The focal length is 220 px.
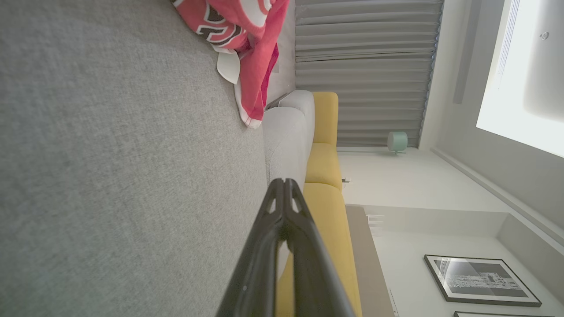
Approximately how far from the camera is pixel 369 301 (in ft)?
3.715

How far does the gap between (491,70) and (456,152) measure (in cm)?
109.0

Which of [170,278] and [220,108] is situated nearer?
[170,278]

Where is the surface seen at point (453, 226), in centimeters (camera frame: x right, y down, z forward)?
(159.7, 54.9, 195.3)

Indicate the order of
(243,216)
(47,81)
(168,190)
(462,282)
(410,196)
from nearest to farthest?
(47,81), (168,190), (243,216), (462,282), (410,196)

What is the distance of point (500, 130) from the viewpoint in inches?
89.19

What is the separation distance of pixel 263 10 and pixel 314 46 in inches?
143.41

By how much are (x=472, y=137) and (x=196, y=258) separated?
357.0 cm

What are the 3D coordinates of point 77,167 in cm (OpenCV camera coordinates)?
(-9.3, 0.0, 9.5)

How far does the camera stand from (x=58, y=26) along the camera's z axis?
0.273ft

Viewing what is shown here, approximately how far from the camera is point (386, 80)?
130.31 inches

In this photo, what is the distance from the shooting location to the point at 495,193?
6.863ft

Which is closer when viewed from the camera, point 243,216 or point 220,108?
point 220,108

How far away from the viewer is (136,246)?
0.126m

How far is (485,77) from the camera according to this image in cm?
248.0

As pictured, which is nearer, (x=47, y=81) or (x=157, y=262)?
(x=47, y=81)

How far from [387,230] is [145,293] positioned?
7.534 feet

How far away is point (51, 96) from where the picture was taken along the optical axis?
0.274 ft

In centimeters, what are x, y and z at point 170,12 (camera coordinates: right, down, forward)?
(-7.7, -10.7, 14.4)

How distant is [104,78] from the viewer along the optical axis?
10.4 cm

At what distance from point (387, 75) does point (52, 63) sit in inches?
152.91

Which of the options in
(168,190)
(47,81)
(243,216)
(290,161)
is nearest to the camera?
(47,81)

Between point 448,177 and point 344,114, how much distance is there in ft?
5.753
